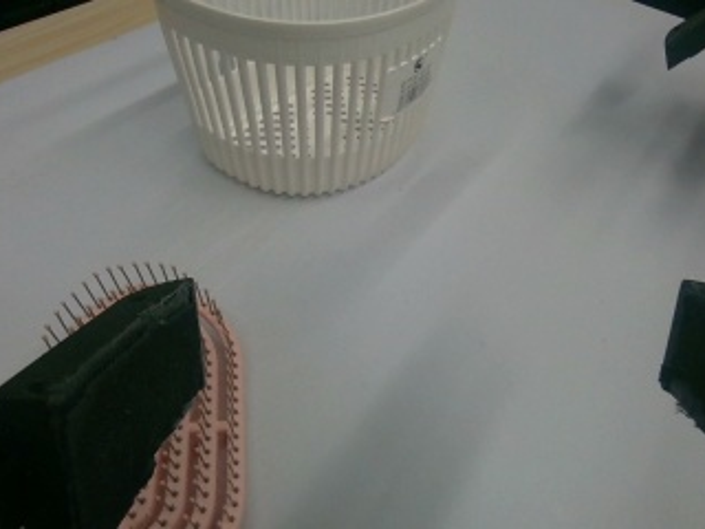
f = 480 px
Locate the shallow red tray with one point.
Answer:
This photo doesn't show any shallow red tray.
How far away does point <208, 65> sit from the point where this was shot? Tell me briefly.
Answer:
21.2 centimetres from the camera.
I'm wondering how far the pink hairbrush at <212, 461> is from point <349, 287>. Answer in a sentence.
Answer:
My estimate is 9.9 centimetres.
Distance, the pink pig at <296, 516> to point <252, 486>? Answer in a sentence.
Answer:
There isn't a pink pig in this view.
